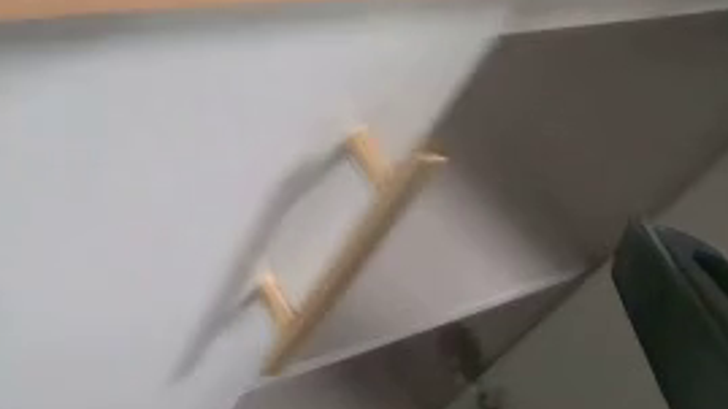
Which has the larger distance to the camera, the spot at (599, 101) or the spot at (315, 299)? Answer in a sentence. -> The more distant is the spot at (599, 101).
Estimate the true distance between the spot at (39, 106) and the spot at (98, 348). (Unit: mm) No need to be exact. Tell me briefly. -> Just about 153 mm.
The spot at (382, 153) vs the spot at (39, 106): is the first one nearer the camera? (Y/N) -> N
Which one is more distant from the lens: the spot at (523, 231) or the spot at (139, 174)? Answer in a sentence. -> That would be the spot at (523, 231).
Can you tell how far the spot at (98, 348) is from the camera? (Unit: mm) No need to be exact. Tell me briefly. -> Maybe 345 mm.
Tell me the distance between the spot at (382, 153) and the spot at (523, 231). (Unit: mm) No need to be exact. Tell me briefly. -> Approximately 429 mm.
